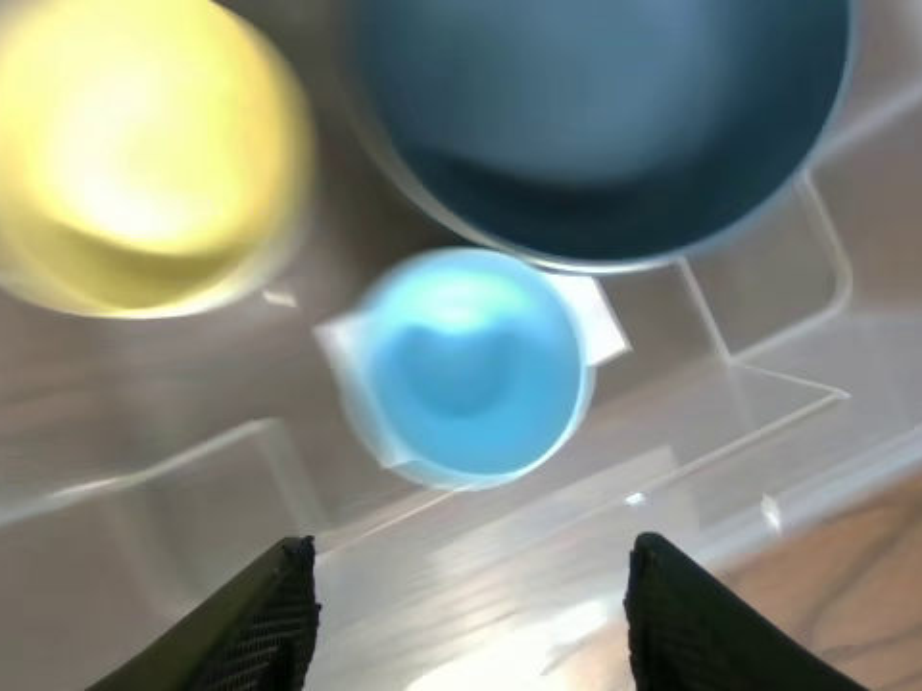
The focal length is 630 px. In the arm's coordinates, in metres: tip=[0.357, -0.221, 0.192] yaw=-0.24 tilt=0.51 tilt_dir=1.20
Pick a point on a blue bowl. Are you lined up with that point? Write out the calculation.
Blue bowl: pixel (473, 348)
Where the gripper would land: (426, 438)
Gap right in the image ≈ 0.021 m
Gap up in the image ≈ 0.042 m
Image right, in the arm's axes = (cos(yaw), sin(yaw)) = (cos(-0.24), sin(-0.24)) = (0.971, -0.238)
Image up, in the arm's axes = (-sin(yaw), cos(yaw)) = (0.238, 0.971)
Move = gap right * image right + gap up * image up = 0.021 * (0.971, -0.238) + 0.042 * (0.238, 0.971) = (0.030, 0.036) m
New position = tip + move = (0.357, -0.221) + (0.030, 0.036) = (0.387, -0.185) m
Distance to move = sqrt(0.030^2 + 0.036^2) = 0.047 m
Lined up (within 0.02 m)? 0.047 >= 0.02, so no
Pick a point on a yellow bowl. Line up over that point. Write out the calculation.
Yellow bowl: pixel (118, 133)
Where the gripper would land: (426, 438)
Gap right in the image ≈ -0.125 m
Gap up in the image ≈ 0.126 m
Image right, in the arm's axes = (cos(yaw), sin(yaw)) = (cos(-0.24), sin(-0.24)) = (0.971, -0.238)
Image up, in the arm's axes = (-sin(yaw), cos(yaw)) = (0.238, 0.971)
Move = gap right * image right + gap up * image up = -0.125 * (0.971, -0.238) + 0.126 * (0.238, 0.971) = (-0.091, 0.152) m
New position = tip + move = (0.357, -0.221) + (-0.091, 0.152) = (0.266, -0.069) m
Distance to move = sqrt((-0.091)^2 + 0.152^2) = 0.177 m
Lined up before the move (within 0.02 m)? 0.177 >= 0.02, so no
